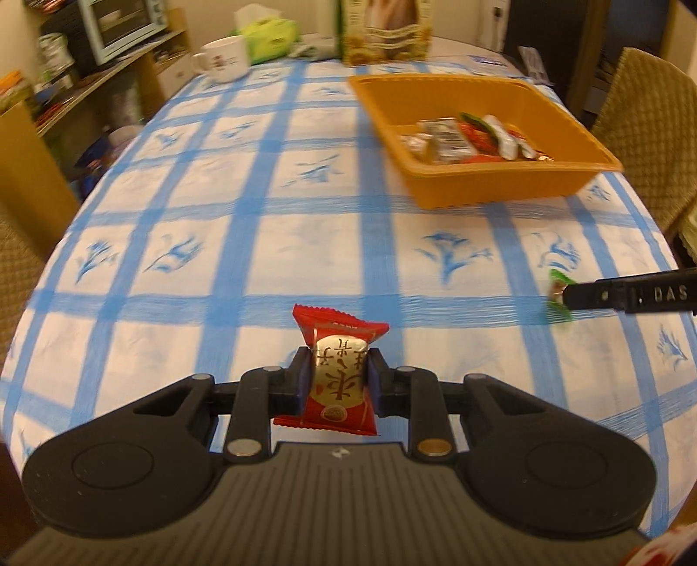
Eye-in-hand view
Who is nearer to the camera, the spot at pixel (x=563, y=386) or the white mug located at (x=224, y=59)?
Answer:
the spot at pixel (x=563, y=386)
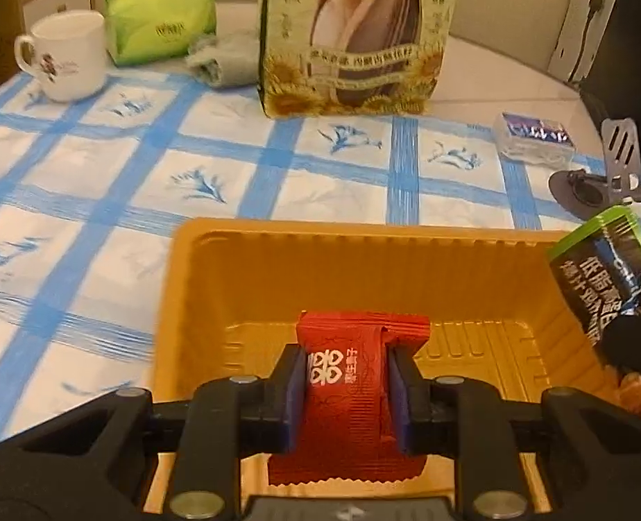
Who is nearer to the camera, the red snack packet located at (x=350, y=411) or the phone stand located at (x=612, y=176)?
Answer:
the red snack packet
